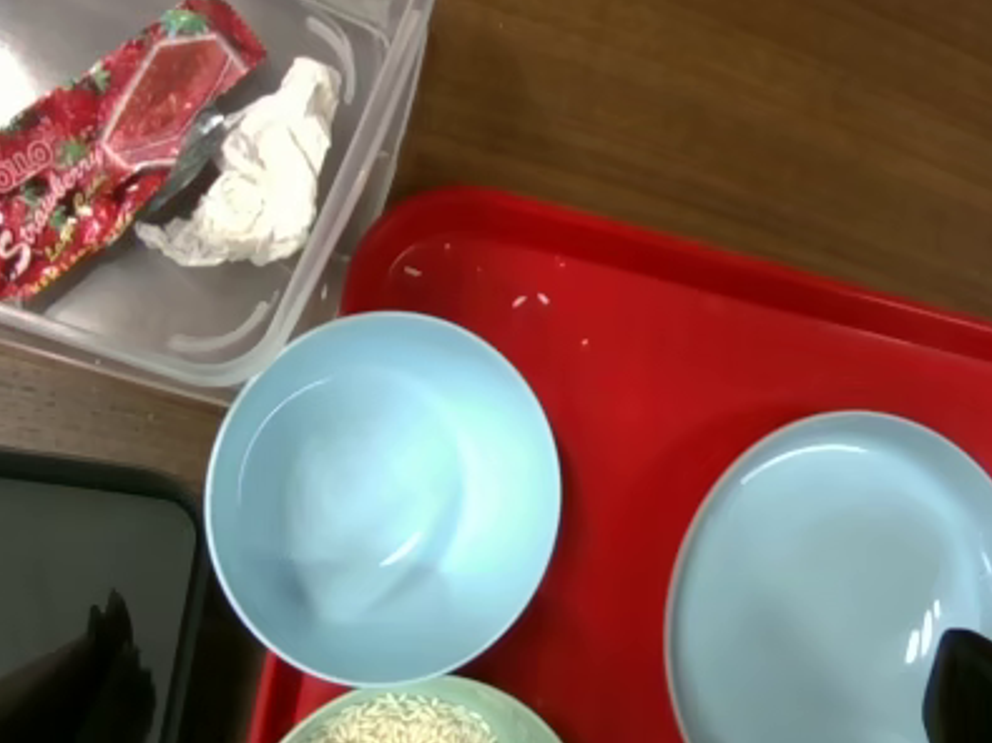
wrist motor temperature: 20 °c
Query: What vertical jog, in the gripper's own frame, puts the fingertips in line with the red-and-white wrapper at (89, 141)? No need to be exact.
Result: 2 cm up
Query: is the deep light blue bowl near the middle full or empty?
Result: empty
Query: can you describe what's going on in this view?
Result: a red tray sits on a brown wooden table with light blue dishes on it and a pale green bowl of rice at the bottom edge. at the top left there's a clear plastic container holding a red strawberry wrapper and a crumpled white tissue. a dark tray is at the left, and dark gripper tips show at the lower corners.
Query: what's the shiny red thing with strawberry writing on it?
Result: a snack wrapper
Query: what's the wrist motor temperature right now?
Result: the wrist motor is at 20 °c.
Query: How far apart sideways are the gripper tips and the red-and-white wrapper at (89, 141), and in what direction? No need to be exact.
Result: 16 cm to the left
